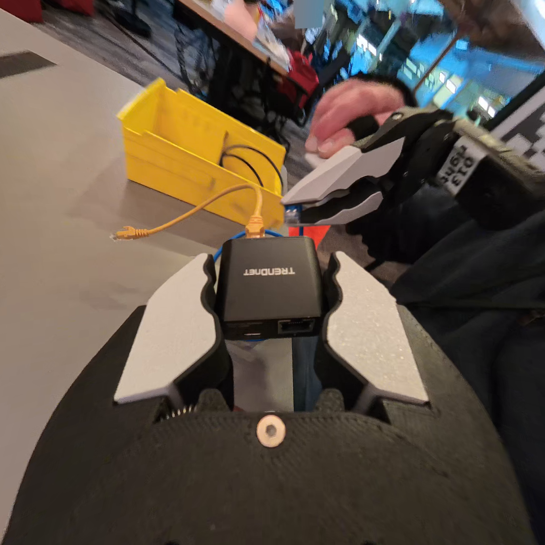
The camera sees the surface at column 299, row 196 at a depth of seventeen centimetres.
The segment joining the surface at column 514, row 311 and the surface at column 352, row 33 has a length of six hundred seventeen centimetres.
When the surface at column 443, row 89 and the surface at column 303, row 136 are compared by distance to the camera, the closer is the surface at column 303, row 136.
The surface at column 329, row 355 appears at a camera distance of seven centimetres.
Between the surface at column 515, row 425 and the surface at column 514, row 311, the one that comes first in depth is the surface at column 515, row 425.
